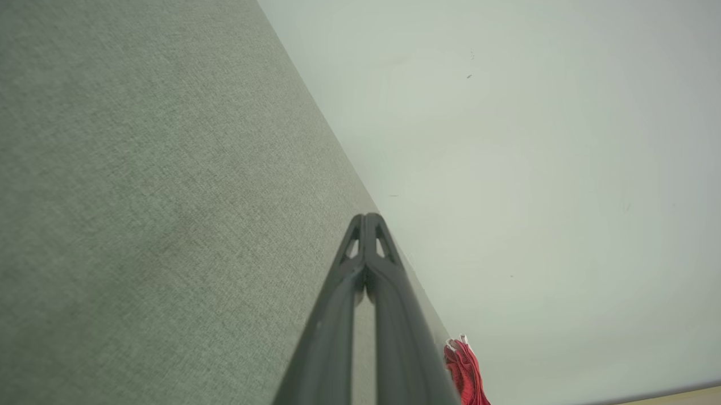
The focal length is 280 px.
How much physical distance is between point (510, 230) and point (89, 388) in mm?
763

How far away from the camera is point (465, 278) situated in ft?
2.525

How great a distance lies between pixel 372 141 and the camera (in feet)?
1.976

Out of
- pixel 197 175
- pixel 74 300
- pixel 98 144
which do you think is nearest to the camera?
pixel 74 300

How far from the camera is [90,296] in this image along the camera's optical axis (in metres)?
0.115

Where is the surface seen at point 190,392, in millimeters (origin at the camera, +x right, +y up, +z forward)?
(-90, -101, 136)

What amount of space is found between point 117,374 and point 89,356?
0.57 inches

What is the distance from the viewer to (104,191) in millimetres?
134

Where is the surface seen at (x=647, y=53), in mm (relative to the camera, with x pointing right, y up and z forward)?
(522, 272, 471)

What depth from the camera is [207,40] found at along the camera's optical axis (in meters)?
0.256

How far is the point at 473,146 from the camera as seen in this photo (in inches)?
23.44

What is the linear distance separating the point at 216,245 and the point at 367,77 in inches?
18.44

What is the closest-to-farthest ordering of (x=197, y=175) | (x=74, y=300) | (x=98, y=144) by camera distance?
1. (x=74, y=300)
2. (x=98, y=144)
3. (x=197, y=175)

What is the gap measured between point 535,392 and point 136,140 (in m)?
1.429

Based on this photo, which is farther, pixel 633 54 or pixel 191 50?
pixel 633 54

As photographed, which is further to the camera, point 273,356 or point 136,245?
point 273,356

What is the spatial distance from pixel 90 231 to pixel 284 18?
51.6 cm

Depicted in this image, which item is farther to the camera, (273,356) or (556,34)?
(556,34)

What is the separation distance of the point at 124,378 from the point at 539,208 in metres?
0.763

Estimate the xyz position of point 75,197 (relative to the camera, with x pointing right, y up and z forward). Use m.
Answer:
(-0.134, 0.002, 0.122)

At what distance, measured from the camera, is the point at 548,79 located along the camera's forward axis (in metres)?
0.518

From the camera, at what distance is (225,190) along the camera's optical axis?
202mm

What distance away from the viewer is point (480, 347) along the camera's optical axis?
2.966 feet
